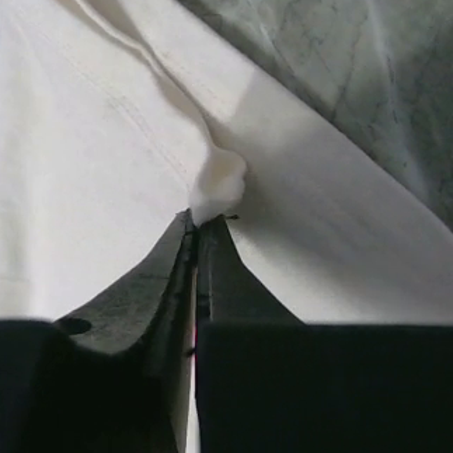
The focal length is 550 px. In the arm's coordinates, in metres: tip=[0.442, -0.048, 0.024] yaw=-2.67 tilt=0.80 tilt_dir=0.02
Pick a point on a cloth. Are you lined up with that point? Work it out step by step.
Cloth: pixel (111, 70)
Going straight down, the gripper lands at: (225, 210)
Gap right in the picture ≈ -0.038 m
Gap up in the picture ≈ 0.034 m
Picture right, in the arm's axes = (cos(yaw), sin(yaw)) = (cos(-2.67), sin(-2.67)) = (-0.891, -0.454)
Picture up, in the arm's axes = (-sin(yaw), cos(yaw)) = (0.454, -0.891)
Move = gap right · picture right + gap up · picture up = -0.038 · (-0.891, -0.454) + 0.034 · (0.454, -0.891) = (0.049, -0.013) m
New position = tip + move = (0.442, -0.048) + (0.049, -0.013) = (0.491, -0.061) m
Length of the move = √(0.049² + (-0.013)²) = 0.051 m
Lined up (within 0.02 m)? 0.051 ≥ 0.02, so no
